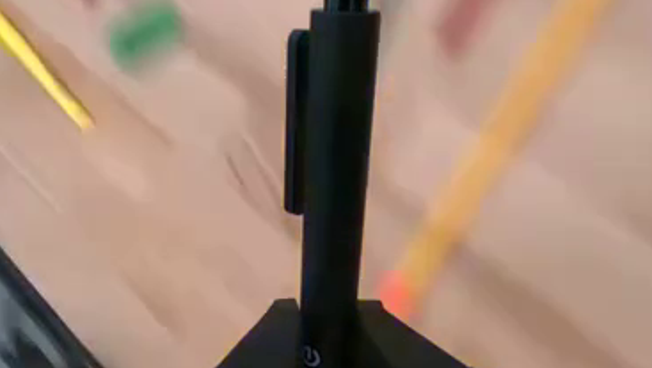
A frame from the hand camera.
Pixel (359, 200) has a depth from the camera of 97 millimeters.
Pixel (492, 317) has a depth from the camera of 249 millimeters.
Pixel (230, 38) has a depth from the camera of 314 millimeters.
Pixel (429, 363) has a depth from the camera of 78 millimeters.
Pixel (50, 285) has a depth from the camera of 371 millimeters.
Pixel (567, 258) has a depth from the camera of 238 millimeters.
